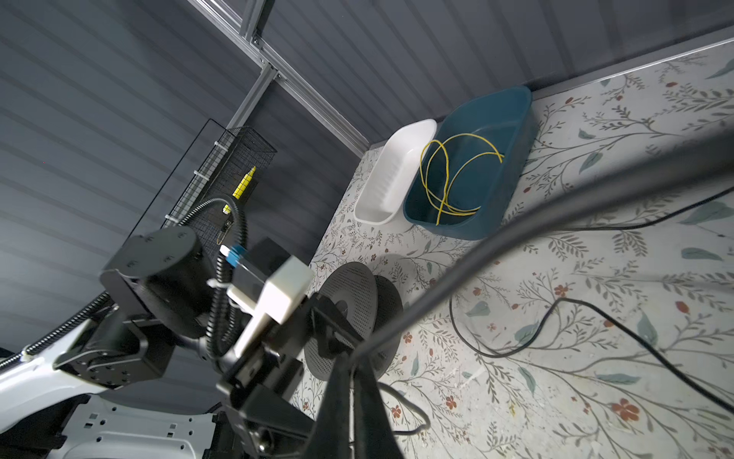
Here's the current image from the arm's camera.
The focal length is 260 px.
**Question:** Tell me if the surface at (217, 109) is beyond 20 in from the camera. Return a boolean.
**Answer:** true

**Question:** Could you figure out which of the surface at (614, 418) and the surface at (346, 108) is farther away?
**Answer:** the surface at (346, 108)

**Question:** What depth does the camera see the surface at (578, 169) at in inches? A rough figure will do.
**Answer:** around 13 in

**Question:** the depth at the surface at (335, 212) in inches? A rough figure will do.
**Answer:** around 36 in

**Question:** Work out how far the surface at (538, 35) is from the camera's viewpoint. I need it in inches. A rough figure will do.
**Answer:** around 16 in

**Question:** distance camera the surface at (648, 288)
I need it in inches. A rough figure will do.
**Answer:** around 10 in

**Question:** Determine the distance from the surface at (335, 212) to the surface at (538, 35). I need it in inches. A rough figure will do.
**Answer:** around 26 in

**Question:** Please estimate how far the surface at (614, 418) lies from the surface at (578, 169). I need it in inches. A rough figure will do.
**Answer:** around 10 in

